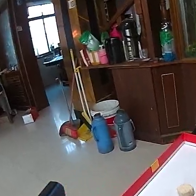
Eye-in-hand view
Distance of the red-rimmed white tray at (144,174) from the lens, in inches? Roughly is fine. 13 inches.
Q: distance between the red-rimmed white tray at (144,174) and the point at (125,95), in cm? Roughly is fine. 148 centimeters.
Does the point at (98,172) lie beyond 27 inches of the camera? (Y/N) Y.
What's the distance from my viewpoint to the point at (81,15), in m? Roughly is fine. 2.00 meters.
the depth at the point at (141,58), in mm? 1766 millimeters.
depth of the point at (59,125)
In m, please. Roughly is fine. 2.71 meters.
